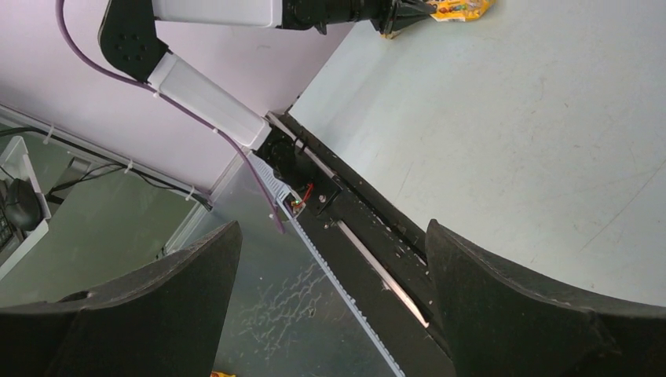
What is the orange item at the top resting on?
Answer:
A pale, flat tabletop
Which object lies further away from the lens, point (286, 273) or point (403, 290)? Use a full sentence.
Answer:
Ranking point (286, 273) and point (403, 290) by depth, the farther comes out as point (286, 273).
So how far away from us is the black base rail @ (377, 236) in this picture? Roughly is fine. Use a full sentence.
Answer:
From where the picture was taken, the black base rail @ (377, 236) is about 534 millimeters away.
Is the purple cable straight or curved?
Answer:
Curved
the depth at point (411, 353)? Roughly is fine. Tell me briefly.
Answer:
Looking through the camera, point (411, 353) is about 427 millimeters away.
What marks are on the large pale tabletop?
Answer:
Faint scratches and lines
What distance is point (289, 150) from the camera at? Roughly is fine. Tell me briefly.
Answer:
The scene depth at point (289, 150) is 604 millimeters.
